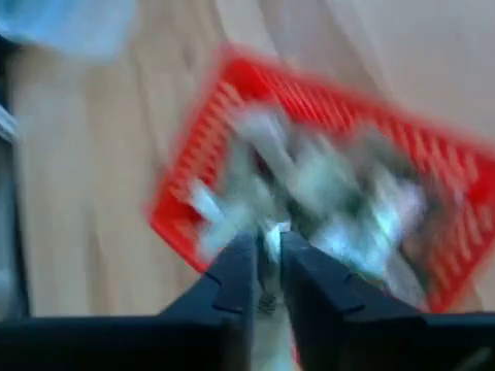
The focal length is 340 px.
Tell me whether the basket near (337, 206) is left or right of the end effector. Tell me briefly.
Aligning the TCP with the basket near (337, 206) requires a shift to the right.

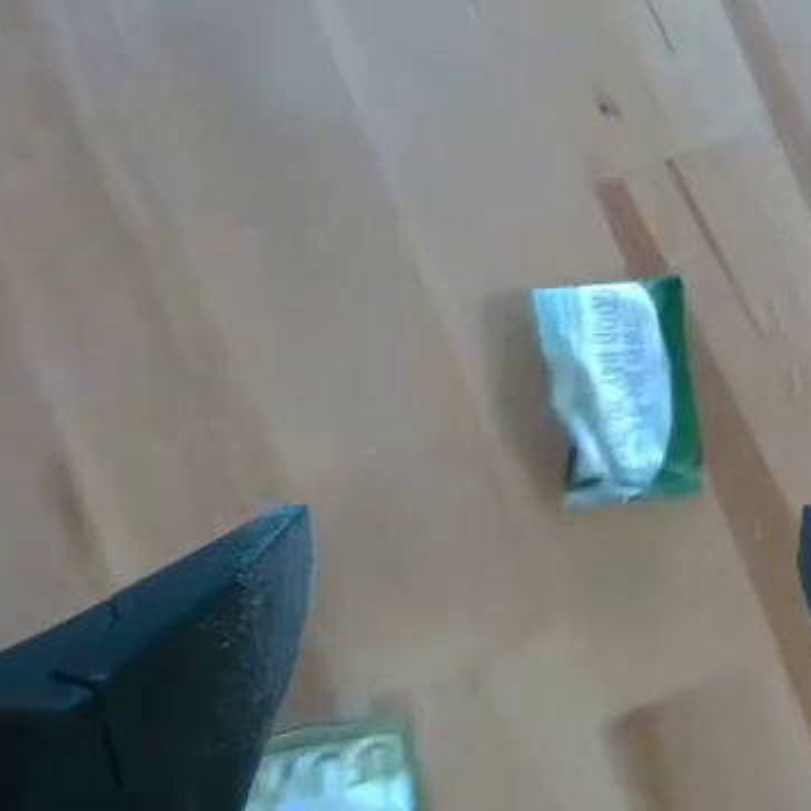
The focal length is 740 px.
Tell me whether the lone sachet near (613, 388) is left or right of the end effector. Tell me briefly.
Aligning the TCP with the lone sachet near (613, 388) requires a shift to the right.

